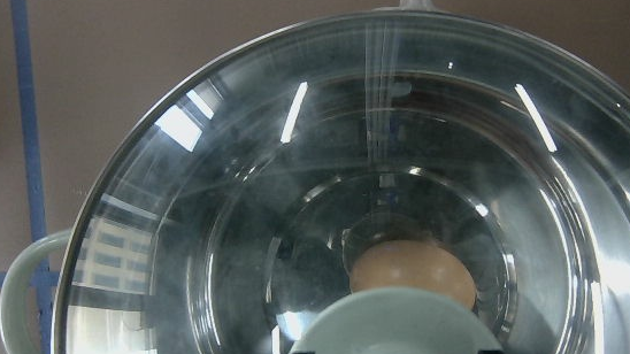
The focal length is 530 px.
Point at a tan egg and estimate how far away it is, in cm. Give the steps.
Location: (415, 264)
Endpoints: (356, 261), (471, 279)
Span in pixels = √((471 - 356)² + (279 - 261)²) = 116 px
Actual span ≈ 5.8 cm
Depth = focal length · actual span / span in pixels = 530 · 5.8 / 116 = 26.5 cm
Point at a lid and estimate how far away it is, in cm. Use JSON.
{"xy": [210, 270], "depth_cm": 24.8}
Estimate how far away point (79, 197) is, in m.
0.327
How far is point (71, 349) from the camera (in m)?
0.187
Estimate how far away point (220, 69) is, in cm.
18.8
